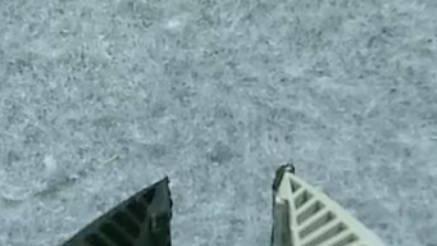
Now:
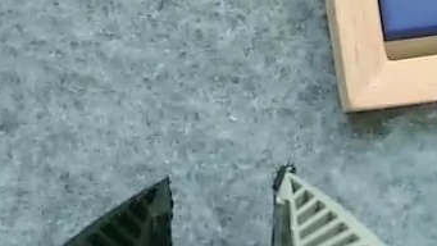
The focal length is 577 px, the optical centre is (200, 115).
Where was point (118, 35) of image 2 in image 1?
[328, 72]
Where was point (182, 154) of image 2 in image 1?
[393, 189]
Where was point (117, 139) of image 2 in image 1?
[326, 172]
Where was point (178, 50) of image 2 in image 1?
[389, 87]
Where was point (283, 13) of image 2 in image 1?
out of view
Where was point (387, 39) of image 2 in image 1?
out of view
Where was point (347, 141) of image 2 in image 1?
out of view
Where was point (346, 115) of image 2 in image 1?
out of view
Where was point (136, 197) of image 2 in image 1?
on the gripper
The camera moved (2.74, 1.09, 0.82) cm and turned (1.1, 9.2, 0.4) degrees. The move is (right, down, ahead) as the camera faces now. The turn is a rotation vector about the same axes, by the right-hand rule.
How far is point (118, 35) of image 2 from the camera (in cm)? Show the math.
Same point in image 1: (328, 72)
Lens distortion: small
With the camera's turn undone = (328, 72) rotated by (-1.1, -9.2, -0.4) degrees = (233, 83)
Parallax in x = 233 − 118 = 115 px
Pixels from centre = 233 − 200 = 33 px
Depth = (focal length × move right − pixels from centre × move ahead) ÷ parallax = (577 × 2.74 − 33 × 0.82) ÷ 115 = (1580.98 − 27.06) ÷ 115 = 1553.92 ÷ 115 = 13.5 cm
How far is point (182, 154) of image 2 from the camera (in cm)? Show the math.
Same point in image 1: (393, 189)
Lens distortion: small
With the camera's turn undone = (393, 189) rotated by (-1.1, -9.2, -0.4) degrees = (295, 196)
Parallax in x = 295 − 182 = 113 px
Pixels from centre = 295 − 200 = 95 px
Depth = (focal length × move right − pixels from centre × move ahead) ÷ parallax = (577 × 2.74 − 95 × 0.82) ÷ 113 = (1580.98 − 77.9) ÷ 113 = 1503.08 ÷ 113 = 13.3 cm
